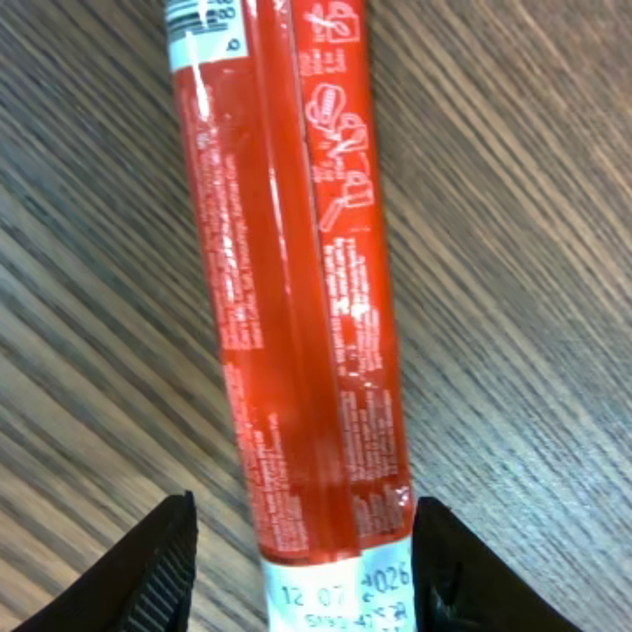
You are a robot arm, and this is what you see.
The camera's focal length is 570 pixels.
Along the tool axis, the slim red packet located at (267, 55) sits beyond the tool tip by 1.2 cm.
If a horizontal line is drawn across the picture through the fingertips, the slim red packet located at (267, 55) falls above it.
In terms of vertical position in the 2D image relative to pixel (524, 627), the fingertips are further up.
